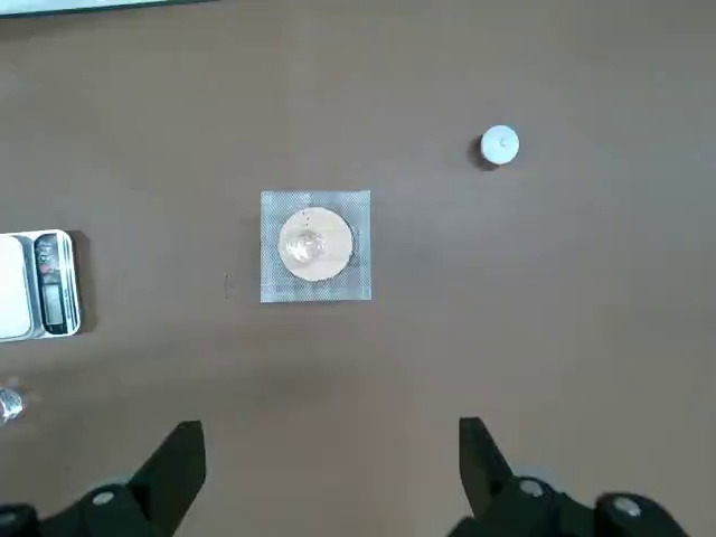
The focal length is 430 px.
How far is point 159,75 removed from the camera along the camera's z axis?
609mm

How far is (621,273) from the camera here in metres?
0.62

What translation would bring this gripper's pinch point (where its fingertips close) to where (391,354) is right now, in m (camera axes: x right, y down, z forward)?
(0.054, 0.066, 0.468)

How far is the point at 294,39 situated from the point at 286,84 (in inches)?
2.53

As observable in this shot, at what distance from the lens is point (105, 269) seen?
2.021 ft

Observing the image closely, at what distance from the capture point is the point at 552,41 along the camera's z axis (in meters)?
0.61

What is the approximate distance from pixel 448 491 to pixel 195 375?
40.5 cm

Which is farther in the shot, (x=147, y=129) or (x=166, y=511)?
(x=147, y=129)

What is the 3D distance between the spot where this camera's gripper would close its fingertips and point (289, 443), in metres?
0.52

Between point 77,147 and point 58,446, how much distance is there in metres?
0.43

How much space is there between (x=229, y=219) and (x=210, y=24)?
0.913 feet

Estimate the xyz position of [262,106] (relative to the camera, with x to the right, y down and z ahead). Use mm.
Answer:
(-138, -232, 612)

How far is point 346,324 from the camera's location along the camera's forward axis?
62.2 cm

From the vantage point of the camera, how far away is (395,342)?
62.3cm

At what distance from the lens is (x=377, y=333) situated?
2.043ft

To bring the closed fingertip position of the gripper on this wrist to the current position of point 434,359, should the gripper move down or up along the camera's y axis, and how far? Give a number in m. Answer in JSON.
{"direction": "down", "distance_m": 0.074}

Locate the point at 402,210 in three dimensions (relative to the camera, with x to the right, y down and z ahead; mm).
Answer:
(61, -85, 618)

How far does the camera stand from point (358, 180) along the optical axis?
0.62 m

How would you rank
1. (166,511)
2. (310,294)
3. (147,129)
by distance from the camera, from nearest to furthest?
(166,511), (310,294), (147,129)

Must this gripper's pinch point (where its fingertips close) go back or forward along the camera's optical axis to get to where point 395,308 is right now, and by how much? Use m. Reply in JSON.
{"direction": "forward", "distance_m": 0.466}

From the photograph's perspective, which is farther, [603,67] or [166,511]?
[603,67]

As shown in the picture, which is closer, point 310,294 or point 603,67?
point 310,294

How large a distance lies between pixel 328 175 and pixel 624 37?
466 millimetres

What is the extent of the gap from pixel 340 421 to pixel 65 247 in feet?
1.49

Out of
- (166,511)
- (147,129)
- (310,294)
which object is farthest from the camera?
(147,129)

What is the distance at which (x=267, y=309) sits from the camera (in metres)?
0.62

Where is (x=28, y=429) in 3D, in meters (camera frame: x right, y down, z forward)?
(-0.479, 0.230, 0.622)
